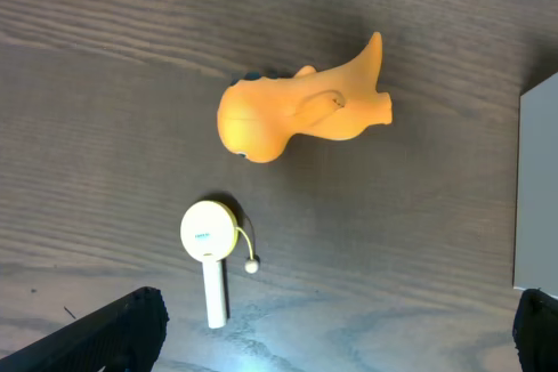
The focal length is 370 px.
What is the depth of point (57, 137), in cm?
32.1
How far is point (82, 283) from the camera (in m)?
0.304
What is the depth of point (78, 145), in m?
0.322
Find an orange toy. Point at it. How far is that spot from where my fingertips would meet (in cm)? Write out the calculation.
Where the fingertips would meet: at (331, 308), depth ~ 9.5 cm
Orange toy: at (300, 99), depth ~ 27.9 cm
Forward = object depth - fingertip depth = 27.9 - 9.5 = 18.4 cm
Right of the fingertips ~ -2.5 cm
Down from the fingertips ~ -9.2 cm
Distance = sqrt(forward**2 + right**2 + down**2) = sqrt(18.4**2 + (-2.5)**2 + (-9.2)**2) = 20.7 cm
